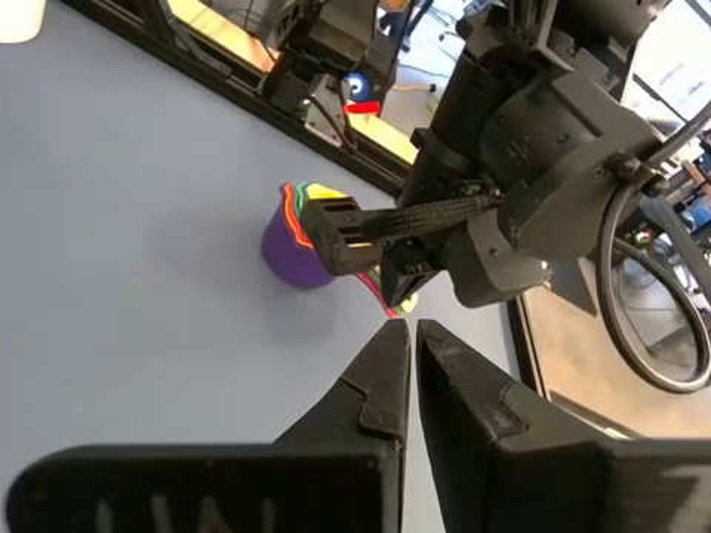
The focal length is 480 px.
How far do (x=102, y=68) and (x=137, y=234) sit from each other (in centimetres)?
20.4

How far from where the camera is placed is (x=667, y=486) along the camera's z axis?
0.113ft

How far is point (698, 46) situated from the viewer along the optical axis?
426.1 centimetres

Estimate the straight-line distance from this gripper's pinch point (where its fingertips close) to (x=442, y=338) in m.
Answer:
0.01

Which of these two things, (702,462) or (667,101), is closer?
(702,462)

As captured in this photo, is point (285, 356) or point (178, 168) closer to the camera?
point (285, 356)

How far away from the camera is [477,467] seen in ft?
0.21

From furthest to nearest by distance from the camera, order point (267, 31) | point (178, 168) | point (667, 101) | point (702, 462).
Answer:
1. point (667, 101)
2. point (267, 31)
3. point (178, 168)
4. point (702, 462)

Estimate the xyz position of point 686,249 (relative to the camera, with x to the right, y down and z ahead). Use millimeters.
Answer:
(2149, -110, 3028)

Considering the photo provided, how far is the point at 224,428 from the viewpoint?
320mm

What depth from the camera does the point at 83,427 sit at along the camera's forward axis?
276mm

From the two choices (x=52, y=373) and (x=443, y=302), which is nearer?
(x=52, y=373)

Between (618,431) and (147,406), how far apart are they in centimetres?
242.3

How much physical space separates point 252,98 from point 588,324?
2.63m

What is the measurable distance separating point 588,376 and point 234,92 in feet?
7.62

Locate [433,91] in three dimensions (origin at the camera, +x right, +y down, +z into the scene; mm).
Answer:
(559, -1258, 3442)

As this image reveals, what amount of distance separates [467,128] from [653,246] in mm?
3729

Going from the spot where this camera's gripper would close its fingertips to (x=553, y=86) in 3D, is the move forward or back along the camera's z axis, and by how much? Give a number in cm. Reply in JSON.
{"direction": "forward", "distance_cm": 11.8}

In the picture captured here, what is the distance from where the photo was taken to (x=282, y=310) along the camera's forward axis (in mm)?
409

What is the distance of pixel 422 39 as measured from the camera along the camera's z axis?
372.0 centimetres

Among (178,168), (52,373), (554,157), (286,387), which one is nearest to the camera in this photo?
(554,157)

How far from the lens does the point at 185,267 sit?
0.38 metres

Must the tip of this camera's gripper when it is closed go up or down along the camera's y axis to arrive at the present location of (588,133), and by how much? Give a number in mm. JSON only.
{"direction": "up", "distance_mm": 76}

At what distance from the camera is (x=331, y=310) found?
1.443ft

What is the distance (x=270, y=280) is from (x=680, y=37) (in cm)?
535.7

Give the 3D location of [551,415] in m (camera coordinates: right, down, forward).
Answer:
(0.027, 0.020, 0.065)

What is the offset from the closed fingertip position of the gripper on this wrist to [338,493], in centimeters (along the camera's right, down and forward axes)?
(-1.7, -0.1, -7.3)
